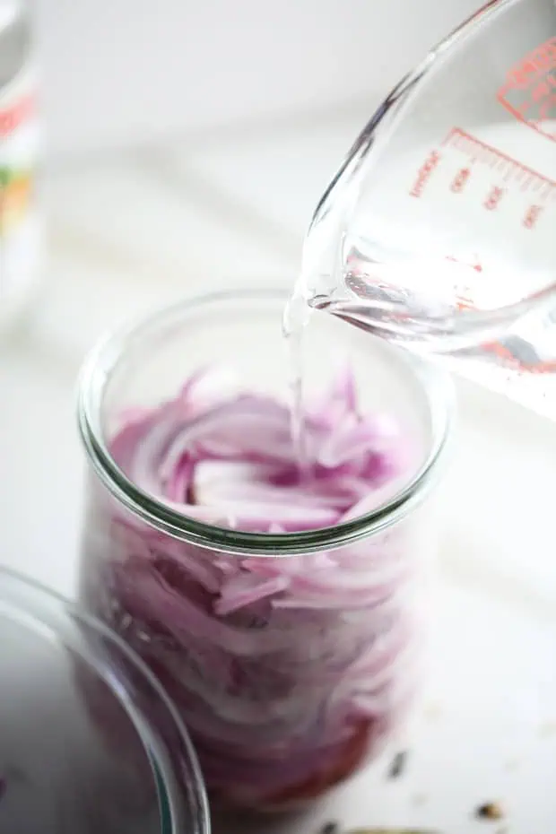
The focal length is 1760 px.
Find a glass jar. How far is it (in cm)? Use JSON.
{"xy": [326, 580], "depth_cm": 48.7}
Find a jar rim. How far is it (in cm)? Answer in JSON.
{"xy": [230, 536], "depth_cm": 47.5}
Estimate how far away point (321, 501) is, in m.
0.523
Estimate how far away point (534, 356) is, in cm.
46.3
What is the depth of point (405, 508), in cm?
49.0
